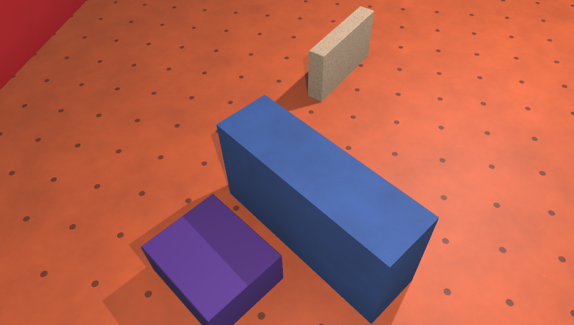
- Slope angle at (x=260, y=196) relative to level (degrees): 90
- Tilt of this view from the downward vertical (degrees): 41
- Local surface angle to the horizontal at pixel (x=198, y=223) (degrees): 0
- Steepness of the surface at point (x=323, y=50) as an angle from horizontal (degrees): 1
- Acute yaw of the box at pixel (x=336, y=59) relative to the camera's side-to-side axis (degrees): 54
